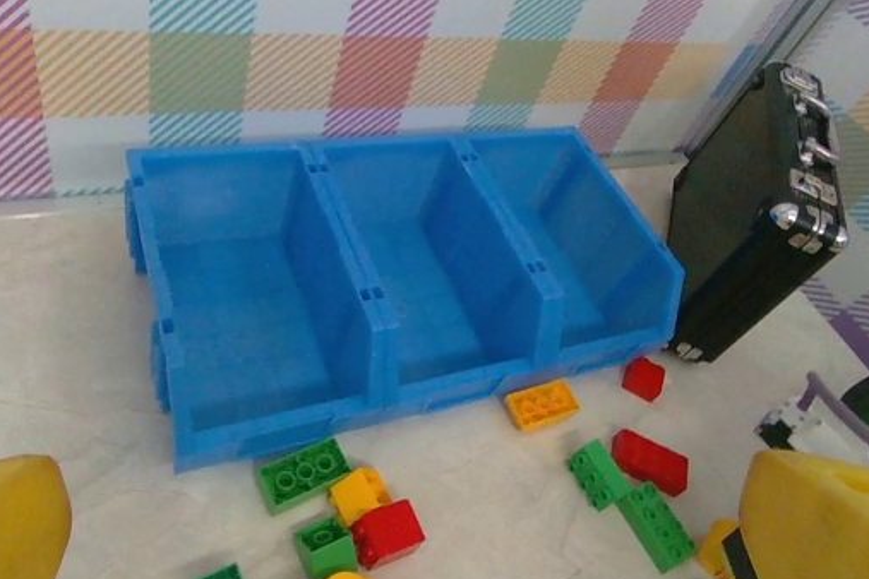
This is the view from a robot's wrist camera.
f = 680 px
> If someone subtracted the length of the blue tray @ [359, 283] from the length of the small green lego @ [667, 542] and got a negative number, did they make an error?
no
> Where would you grab the black case @ [758, 208], its right or left side, to pull it out toward the nearest side edge of the image?
right
